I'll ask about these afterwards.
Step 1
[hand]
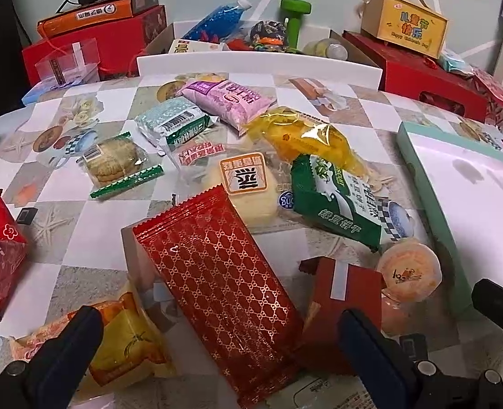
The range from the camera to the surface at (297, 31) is 585 mm.
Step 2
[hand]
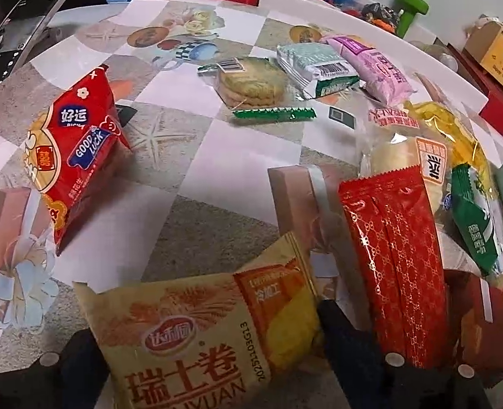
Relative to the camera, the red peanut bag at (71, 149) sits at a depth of 99 mm.
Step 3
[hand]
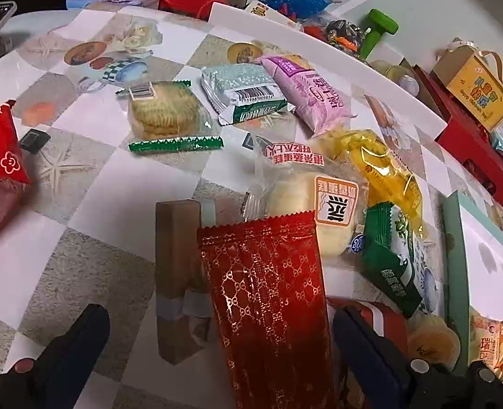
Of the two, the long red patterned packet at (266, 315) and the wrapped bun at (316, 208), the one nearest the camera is the long red patterned packet.
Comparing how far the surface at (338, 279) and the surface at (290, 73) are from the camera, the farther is the surface at (290, 73).
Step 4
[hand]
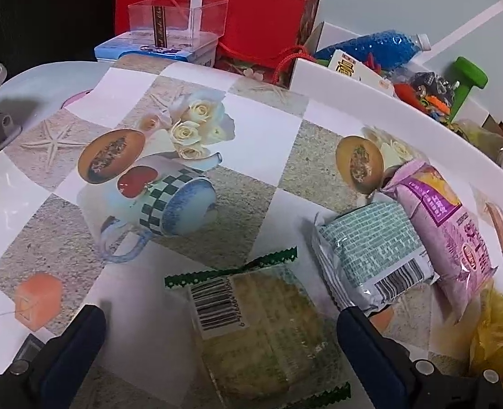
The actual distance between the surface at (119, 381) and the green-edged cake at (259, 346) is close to 61 mm.
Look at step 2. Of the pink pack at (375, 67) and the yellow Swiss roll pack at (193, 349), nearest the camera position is the yellow Swiss roll pack.
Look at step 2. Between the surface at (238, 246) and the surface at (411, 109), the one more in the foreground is the surface at (238, 246).
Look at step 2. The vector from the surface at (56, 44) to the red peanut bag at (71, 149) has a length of 178 mm.
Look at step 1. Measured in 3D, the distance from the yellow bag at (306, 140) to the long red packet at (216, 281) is 144 mm.
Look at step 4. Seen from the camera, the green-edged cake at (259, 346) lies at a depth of 93 mm.
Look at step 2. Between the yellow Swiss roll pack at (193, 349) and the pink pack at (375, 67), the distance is 270 mm.
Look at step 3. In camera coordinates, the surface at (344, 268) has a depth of 184 mm.
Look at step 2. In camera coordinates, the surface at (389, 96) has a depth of 225 mm.
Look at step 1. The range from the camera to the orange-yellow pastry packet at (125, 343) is 115 mm.
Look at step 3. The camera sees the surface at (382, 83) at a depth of 354 mm.
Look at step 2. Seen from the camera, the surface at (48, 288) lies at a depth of 106 mm.
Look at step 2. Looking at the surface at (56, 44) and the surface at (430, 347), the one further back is the surface at (56, 44).
